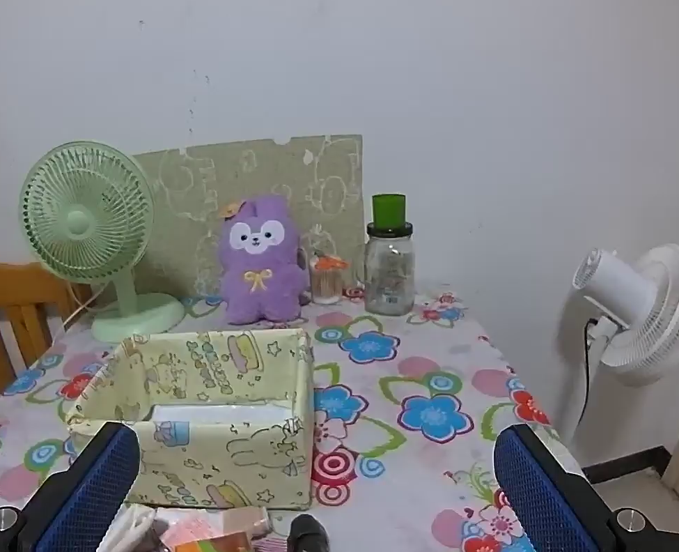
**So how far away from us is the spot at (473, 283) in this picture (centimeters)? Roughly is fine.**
83 cm

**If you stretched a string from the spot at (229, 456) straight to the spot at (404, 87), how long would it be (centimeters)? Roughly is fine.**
66 cm

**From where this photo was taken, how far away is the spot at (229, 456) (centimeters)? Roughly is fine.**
29 cm

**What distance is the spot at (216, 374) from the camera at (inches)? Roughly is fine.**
17 in

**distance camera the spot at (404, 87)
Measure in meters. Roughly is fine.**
0.71 m

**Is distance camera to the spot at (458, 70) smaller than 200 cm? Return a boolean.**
true

